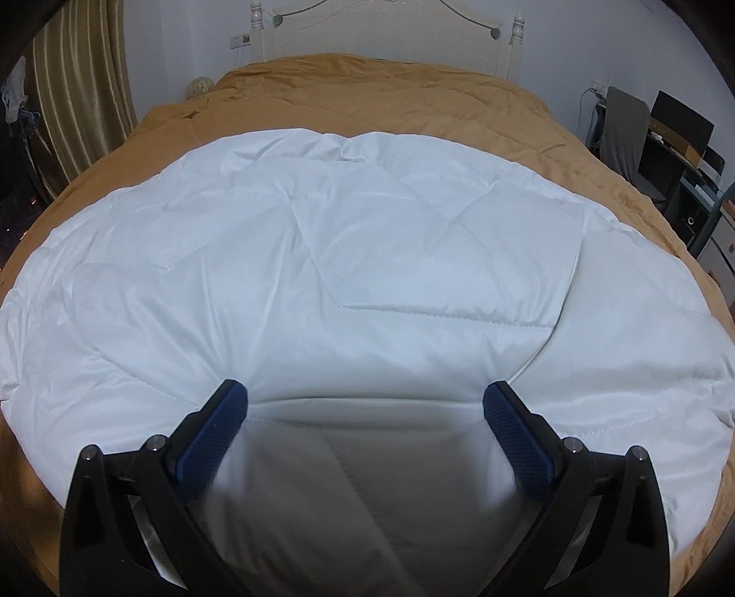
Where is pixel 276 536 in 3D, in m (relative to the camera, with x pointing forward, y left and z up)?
(0.073, 0.032, -0.086)

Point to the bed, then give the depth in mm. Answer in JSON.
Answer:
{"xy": [521, 122], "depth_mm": 638}

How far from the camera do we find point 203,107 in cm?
68.3

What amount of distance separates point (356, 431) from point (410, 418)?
0.078 feet

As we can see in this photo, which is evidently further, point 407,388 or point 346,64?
point 346,64

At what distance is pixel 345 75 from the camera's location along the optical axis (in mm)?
902

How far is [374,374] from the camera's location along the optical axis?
0.387ft

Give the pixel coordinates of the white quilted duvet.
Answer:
(367, 256)

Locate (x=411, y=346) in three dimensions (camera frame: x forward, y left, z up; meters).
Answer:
(0.122, -0.021, -0.019)

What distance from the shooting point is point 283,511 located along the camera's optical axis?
0.268 ft

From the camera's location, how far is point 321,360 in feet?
0.400

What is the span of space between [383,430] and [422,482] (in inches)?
1.10

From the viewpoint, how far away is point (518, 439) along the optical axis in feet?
0.247

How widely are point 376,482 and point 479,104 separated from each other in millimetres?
1040

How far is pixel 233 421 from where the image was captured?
0.091m

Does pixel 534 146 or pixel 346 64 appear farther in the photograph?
pixel 346 64

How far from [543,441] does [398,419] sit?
62 millimetres

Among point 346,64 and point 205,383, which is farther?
point 346,64

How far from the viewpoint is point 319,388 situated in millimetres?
119
